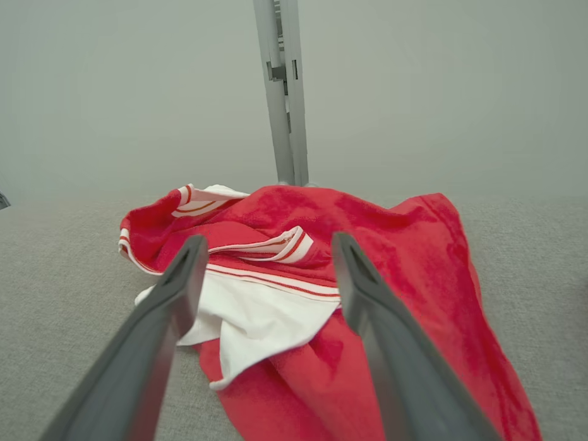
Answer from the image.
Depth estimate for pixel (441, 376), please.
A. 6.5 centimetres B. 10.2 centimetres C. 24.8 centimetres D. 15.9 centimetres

A. 6.5 centimetres

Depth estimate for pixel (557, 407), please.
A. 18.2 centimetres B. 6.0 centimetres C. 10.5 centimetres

A. 18.2 centimetres

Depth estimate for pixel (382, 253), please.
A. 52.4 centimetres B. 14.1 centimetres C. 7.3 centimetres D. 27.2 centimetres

D. 27.2 centimetres

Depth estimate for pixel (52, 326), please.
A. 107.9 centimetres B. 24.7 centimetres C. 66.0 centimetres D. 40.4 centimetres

B. 24.7 centimetres

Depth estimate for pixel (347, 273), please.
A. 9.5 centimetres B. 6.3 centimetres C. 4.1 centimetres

A. 9.5 centimetres

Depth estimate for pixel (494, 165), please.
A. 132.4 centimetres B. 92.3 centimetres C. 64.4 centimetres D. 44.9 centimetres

C. 64.4 centimetres

